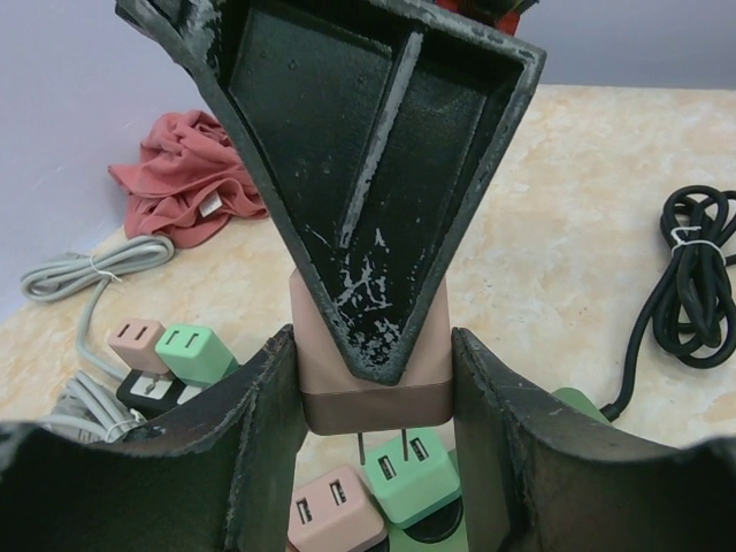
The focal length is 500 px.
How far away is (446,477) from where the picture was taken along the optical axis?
0.239 meters

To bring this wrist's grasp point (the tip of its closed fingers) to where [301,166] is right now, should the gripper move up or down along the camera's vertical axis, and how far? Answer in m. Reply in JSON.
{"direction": "up", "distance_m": 0.042}

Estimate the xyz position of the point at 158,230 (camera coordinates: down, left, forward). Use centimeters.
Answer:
(-4.9, 22.7, 54.0)

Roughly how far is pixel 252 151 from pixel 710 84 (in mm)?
682

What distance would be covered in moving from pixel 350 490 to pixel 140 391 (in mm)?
223

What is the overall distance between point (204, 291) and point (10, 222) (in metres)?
0.264

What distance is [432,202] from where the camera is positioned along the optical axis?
10.5 centimetres

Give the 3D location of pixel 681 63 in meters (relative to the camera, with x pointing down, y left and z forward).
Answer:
(-0.256, -0.379, 0.585)

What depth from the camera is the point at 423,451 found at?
24.0 cm

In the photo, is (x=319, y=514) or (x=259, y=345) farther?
(x=259, y=345)

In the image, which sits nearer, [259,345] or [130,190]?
[259,345]

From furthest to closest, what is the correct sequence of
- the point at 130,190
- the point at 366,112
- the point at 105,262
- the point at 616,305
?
the point at 130,190
the point at 105,262
the point at 616,305
the point at 366,112

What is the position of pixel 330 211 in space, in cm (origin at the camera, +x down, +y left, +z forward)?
(-1.4, 0.8, 10.5)

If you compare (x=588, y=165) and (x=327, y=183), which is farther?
(x=588, y=165)

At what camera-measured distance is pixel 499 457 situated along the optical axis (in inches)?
3.35

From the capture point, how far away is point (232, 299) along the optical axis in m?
0.482

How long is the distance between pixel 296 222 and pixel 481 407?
0.054m

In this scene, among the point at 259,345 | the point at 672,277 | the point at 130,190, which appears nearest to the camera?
the point at 672,277

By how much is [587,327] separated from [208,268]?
374mm

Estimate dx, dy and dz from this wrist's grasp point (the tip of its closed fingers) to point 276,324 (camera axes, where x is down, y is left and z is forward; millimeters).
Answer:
(24, 84, 292)

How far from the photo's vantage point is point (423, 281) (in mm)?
110

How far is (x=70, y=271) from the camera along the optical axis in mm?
547

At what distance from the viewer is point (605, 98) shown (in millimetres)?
558

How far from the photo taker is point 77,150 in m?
0.609

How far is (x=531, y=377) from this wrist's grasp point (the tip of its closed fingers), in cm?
22.4

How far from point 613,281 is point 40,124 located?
0.620 meters

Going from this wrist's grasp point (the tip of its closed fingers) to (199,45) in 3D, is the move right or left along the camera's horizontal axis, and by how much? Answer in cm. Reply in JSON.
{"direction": "left", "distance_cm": 3.4}
